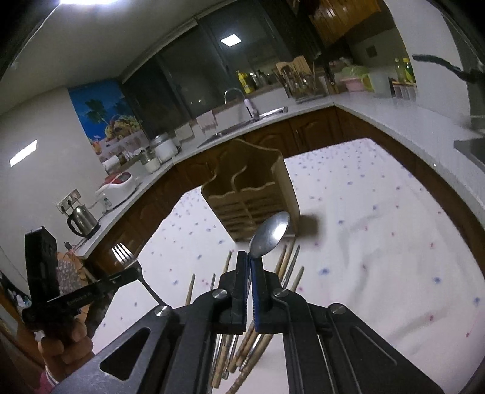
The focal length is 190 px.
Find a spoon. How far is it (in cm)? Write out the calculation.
Location: (270, 233)
Opposite edges: (250, 257), (286, 212)
Span in the image = sqrt((286 - 250)^2 + (257 - 212)^2) = 58 px
Physical span: about 3.9 cm
Depth = focal length * physical span / span in the image = 190 * 3.9 / 58 = 12.8 cm
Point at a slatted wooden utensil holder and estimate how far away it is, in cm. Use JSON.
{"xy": [243, 188], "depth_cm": 31.9}
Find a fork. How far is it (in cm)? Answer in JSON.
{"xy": [122, 253], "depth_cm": 21.0}
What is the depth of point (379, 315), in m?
0.15
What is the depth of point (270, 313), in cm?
7.0
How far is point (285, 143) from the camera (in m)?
1.28
